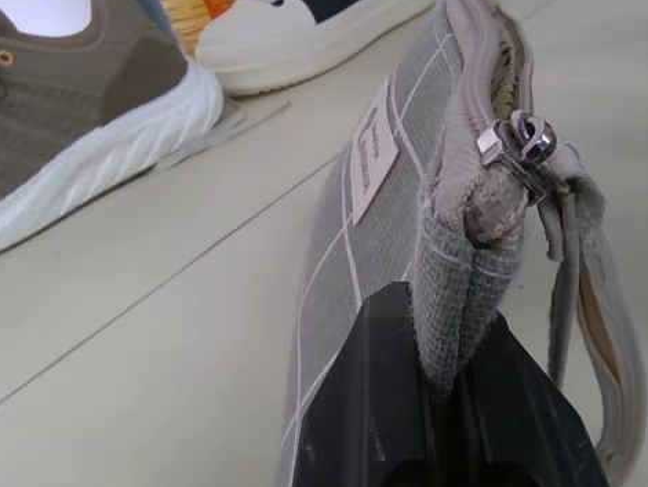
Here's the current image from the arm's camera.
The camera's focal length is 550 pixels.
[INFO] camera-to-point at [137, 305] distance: 25.3 cm
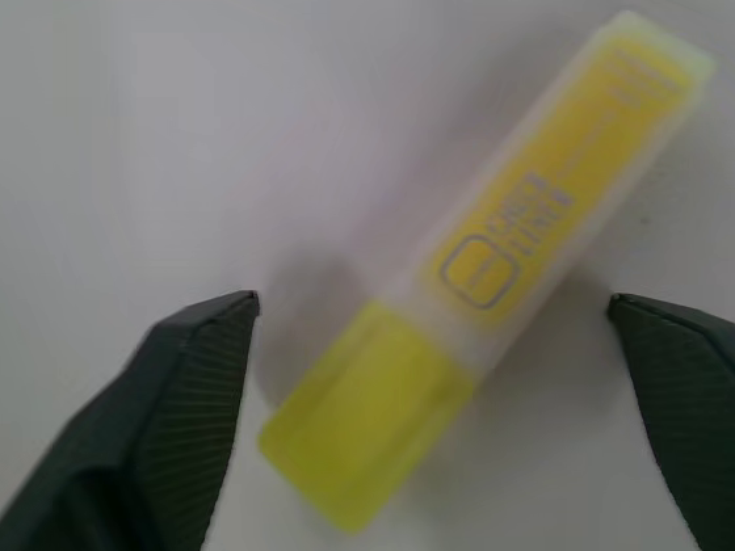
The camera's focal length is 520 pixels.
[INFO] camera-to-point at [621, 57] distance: 9.8 cm
